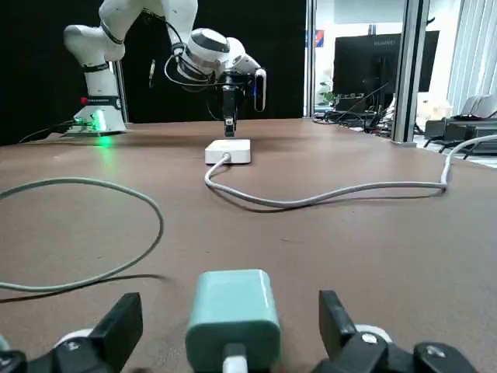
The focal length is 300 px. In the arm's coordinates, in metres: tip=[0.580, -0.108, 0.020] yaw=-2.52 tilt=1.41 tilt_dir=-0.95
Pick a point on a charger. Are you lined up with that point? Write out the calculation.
Charger: at (234, 311)
Spot straight below the gripper: (233, 293)
Gap right in the picture ≈ 0.002 m
Gap up in the picture ≈ -0.018 m
Picture right, in the arm's axes = (cos(yaw), sin(yaw)) = (cos(-2.52), sin(-2.52)) = (-0.813, -0.582)
Picture up, in the arm's axes = (-sin(yaw), cos(yaw)) = (0.582, -0.813)
Move = gap right × picture right + gap up × picture up = 0.002 × (-0.813, -0.582) + (-0.018) × (0.582, -0.813) = (-0.012, 0.013) m
Target = tip + move = (0.580, -0.108) + (-0.012, 0.013) = (0.568, -0.095) m
Distance to move = √((-0.012)² + 0.013²) = 0.018 m
Lined up (within 0.02 m)? 0.018 < 0.02, so yes
